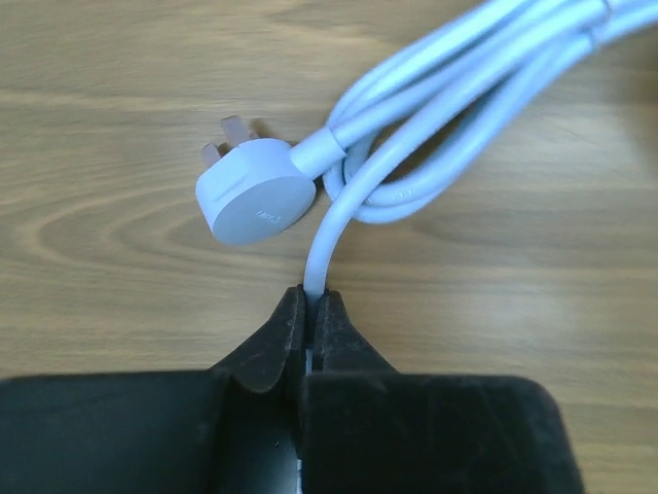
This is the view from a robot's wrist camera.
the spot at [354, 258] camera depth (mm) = 154
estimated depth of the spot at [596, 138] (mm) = 136
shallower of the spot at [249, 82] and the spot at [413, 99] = spot at [413, 99]
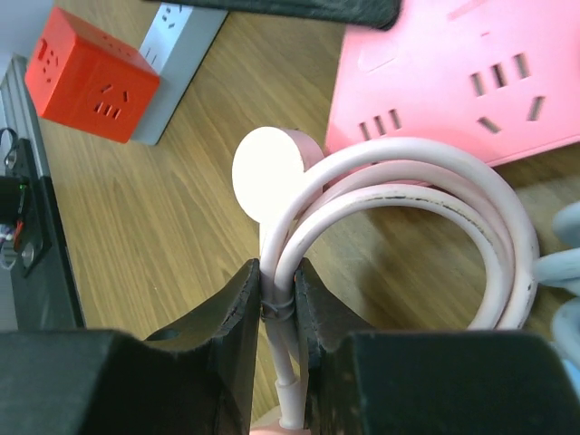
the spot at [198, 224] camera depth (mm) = 258
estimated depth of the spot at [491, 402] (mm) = 30
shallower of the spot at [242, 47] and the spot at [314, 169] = spot at [314, 169]
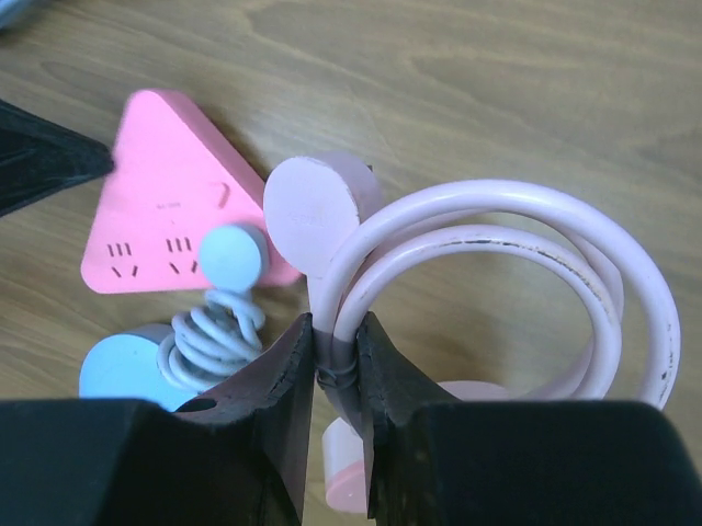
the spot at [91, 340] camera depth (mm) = 318
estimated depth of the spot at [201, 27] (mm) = 273
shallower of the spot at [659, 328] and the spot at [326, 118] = spot at [659, 328]
